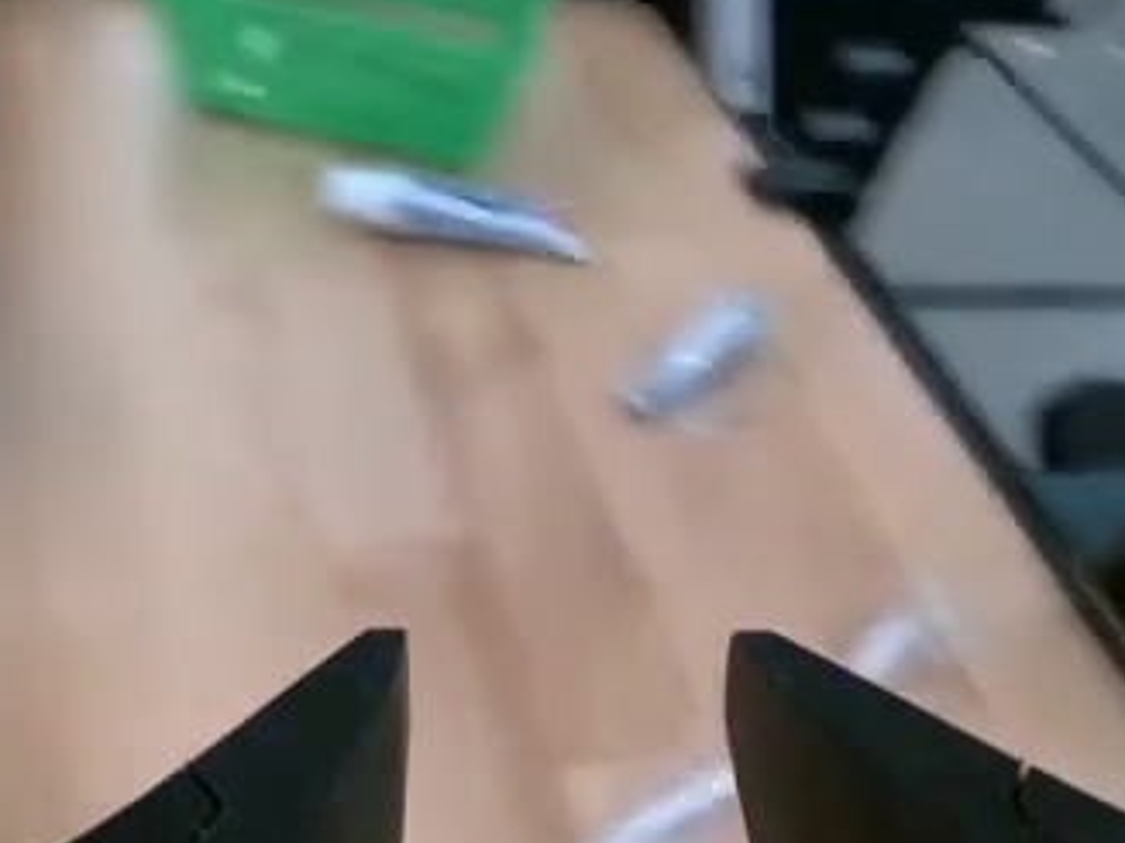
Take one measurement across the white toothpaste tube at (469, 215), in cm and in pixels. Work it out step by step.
Physical span ≈ 10.1 cm
Edges: (320, 186), (580, 238)
Span in pixels = √((580 - 320)² + (238 - 186)²) = 265 px
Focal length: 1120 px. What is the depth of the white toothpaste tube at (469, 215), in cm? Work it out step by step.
Distance from the camera = focal length · physical span / span in pixels = 1120 · 10.1 / 265 = 42.7 cm
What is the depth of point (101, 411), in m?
0.332
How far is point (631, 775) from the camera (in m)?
0.289
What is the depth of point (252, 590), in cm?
30.3
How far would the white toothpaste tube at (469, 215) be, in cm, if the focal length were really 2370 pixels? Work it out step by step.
Distance from the camera = focal length · physical span / span in pixels = 2370 · 10.1 / 265 = 90.3 cm
